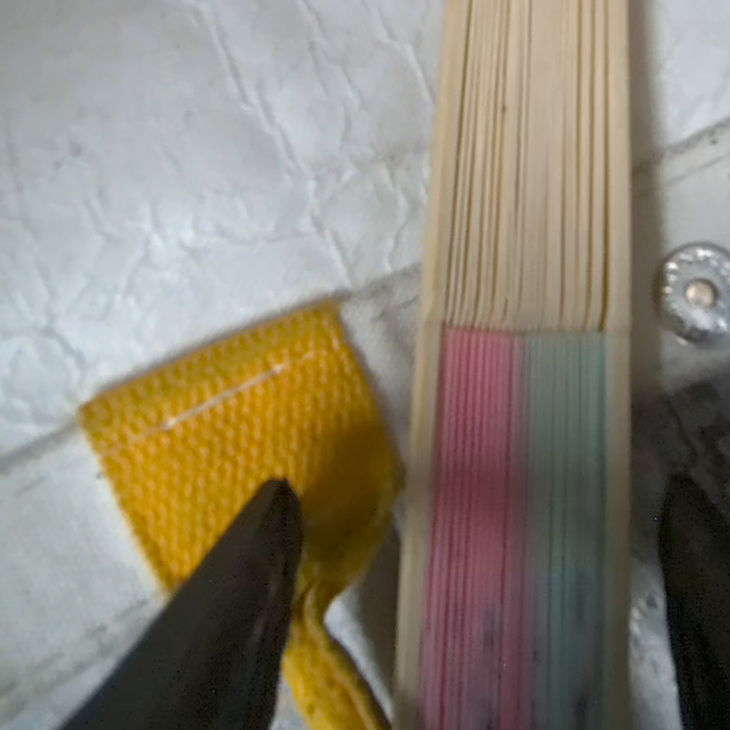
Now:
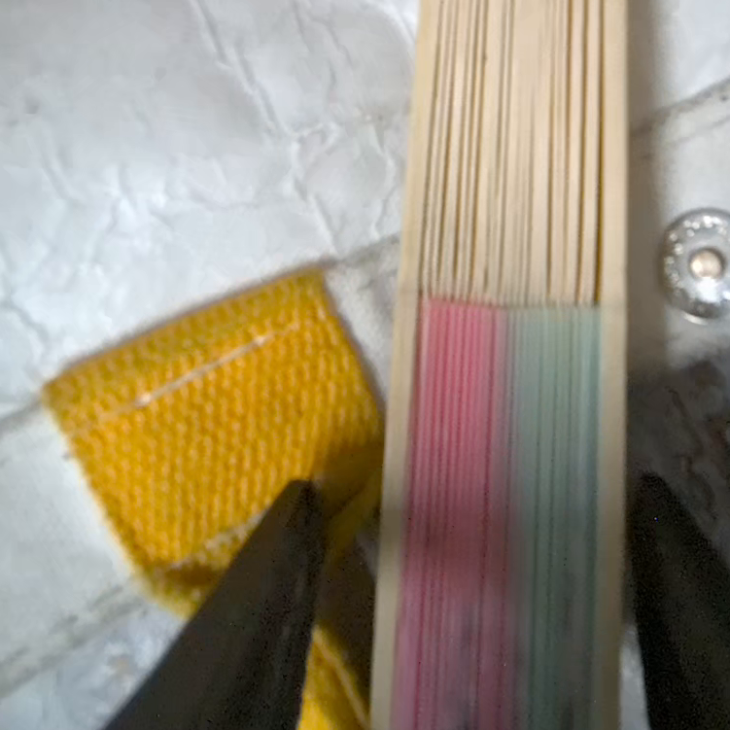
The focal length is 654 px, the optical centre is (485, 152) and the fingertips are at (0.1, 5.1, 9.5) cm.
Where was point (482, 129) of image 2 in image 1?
[502, 174]
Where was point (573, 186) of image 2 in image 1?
[582, 223]
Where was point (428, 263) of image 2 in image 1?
[452, 295]
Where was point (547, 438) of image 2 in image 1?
[560, 453]
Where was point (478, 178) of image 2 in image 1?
[499, 218]
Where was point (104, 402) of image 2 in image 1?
[133, 425]
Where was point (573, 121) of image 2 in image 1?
[582, 164]
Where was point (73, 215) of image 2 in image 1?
[109, 249]
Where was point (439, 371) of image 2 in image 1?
[462, 392]
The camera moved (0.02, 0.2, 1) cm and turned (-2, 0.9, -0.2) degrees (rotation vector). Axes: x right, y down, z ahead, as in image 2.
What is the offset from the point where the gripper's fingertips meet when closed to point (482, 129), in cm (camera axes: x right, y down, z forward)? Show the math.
Match in image 1: (502, 174)
Lens distortion: small, but non-square pixels can throw off triangulation
Estimated depth ≈ 8.6 cm
Right of the camera = (x − centre x) × depth ÷ focal length = (482 − 485) × 8.6 ÷ 654 = 0.0 cm
Down from the camera = (y − centre y) × depth ÷ focal length = (129 − 152) × 8.6 ÷ 654 = -0.3 cm
Offset = (right, down, depth) − fingertips = (0.0, -0.3, 8.6) − (0.1, 5.1, 9.5) = (-0.1, -5.4, -0.9) cm
Is that point where the fingertips would close? no
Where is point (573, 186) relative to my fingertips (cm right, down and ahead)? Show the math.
Match in image 1: (582, 223)
Lens distortion: small, but non-square pixels can throw off triangulation
Estimated depth ≈ 8.2 cm
Right of the camera = (x − centre x) × depth ÷ focal length = (573 − 485) × 8.2 ÷ 654 = 1.1 cm
Down from the camera = (y − centre y) × depth ÷ focal length = (186 − 152) × 8.2 ÷ 654 = 0.4 cm
Offset = (right, down, depth) − fingertips = (1.1, 0.4, 8.2) − (0.1, 5.1, 9.5) = (1.0, -4.7, -1.3) cm
Is that point where the fingertips would close? no
